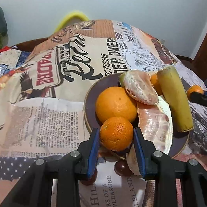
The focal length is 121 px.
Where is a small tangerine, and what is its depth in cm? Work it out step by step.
Pixel: (116, 131)
Edges: (116, 151), (117, 116)
Apparent size = √((117 - 116)² + (151 - 116)²) = 35 px
True size ≈ 3.6 cm
Distance from the camera = focal length × true size / apparent size = 121 × 3.6 / 35 = 12.4 cm
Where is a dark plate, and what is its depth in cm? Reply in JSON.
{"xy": [87, 101], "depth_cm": 18.6}
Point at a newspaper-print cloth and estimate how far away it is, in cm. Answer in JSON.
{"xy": [43, 116], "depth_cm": 16.0}
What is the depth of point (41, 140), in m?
0.134
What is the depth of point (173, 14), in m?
1.244
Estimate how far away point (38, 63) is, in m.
0.235
